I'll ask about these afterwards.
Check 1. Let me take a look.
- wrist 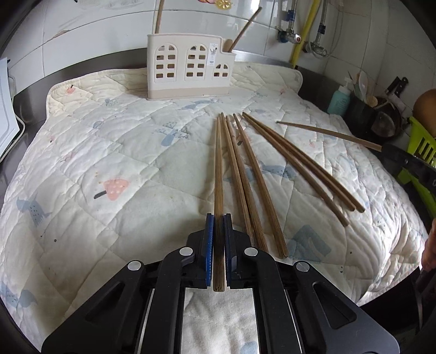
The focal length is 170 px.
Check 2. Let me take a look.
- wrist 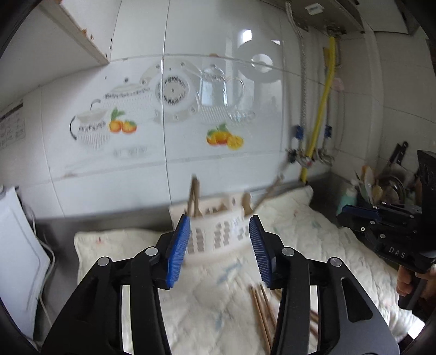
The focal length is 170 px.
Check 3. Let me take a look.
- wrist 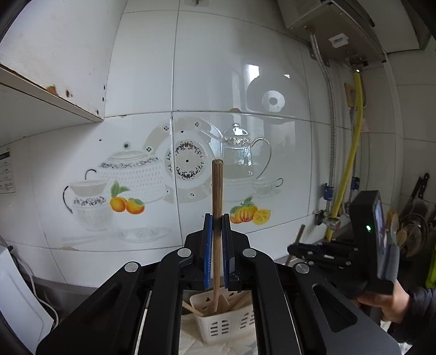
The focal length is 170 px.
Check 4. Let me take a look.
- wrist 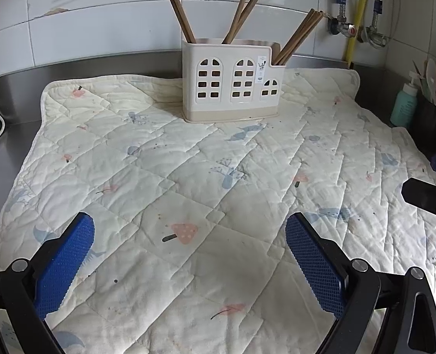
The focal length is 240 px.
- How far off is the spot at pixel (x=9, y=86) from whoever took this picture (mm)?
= 346
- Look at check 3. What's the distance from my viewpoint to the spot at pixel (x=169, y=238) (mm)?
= 304
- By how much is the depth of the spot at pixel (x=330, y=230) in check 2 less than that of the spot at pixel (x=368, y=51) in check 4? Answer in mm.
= 93
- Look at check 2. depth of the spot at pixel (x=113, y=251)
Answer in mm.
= 343
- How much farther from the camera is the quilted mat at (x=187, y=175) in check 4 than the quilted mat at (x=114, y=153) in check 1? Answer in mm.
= 128
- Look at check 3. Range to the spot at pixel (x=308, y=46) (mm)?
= 343
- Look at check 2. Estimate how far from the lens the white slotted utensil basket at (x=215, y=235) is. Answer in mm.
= 343
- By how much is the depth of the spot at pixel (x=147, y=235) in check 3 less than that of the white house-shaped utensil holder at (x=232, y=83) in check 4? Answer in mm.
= 96
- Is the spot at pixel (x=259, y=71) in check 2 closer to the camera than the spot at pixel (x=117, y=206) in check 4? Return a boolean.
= False
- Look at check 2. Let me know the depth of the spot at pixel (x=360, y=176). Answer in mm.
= 470
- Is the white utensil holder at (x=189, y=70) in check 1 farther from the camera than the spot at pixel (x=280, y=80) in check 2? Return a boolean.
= False
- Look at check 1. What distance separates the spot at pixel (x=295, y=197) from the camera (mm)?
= 165
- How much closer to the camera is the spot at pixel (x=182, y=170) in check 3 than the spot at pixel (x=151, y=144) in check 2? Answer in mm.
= 54
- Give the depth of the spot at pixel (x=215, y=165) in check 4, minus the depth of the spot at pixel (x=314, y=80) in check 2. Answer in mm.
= -120
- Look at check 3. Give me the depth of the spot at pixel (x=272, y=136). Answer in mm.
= 341
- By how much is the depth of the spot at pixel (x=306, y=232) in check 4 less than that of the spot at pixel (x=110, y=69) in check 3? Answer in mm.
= 119
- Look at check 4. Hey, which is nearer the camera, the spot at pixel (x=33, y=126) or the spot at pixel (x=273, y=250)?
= spot at pixel (x=273, y=250)
